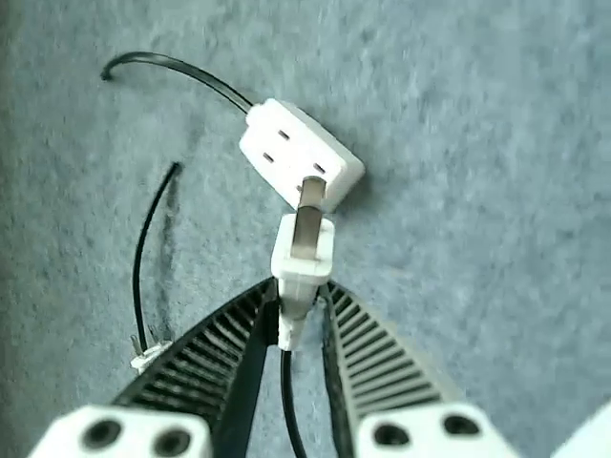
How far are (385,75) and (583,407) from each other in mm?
141

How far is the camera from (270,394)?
22.7 cm

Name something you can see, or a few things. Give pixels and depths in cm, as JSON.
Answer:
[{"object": "outlet socket", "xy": [287, 154], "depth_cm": 17.5}, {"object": "matt grey cloth", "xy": [496, 134], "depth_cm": 15.3}, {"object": "plug", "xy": [304, 260], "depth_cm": 11.0}]

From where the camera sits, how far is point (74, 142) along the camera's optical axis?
27.8 cm

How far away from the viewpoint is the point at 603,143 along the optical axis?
0.137 meters

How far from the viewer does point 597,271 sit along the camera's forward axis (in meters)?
0.143

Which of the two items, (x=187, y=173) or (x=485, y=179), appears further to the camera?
(x=187, y=173)

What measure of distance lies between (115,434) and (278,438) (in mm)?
177

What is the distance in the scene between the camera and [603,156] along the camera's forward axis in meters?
0.138

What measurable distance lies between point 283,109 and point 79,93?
0.165m

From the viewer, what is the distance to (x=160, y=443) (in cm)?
7.1

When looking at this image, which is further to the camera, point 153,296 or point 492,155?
point 153,296

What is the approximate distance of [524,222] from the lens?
0.152 metres

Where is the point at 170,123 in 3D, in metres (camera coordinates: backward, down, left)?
(-0.232, -0.057, 0.073)

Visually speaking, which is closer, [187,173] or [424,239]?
[424,239]

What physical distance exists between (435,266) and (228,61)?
0.442 feet

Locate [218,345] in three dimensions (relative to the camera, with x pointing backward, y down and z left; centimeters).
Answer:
(-9.8, 2.6, 2.0)

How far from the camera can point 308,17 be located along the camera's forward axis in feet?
0.601
